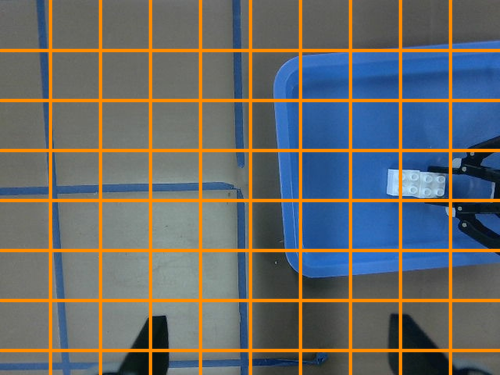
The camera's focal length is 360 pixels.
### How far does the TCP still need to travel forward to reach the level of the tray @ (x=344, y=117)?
Approximately 12.1 inches

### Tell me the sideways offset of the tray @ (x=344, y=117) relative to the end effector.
Right 4.1 inches

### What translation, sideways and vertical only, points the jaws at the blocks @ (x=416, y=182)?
Right 7.5 inches, then up 1.4 inches

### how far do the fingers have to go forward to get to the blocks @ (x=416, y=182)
Approximately 11.3 inches

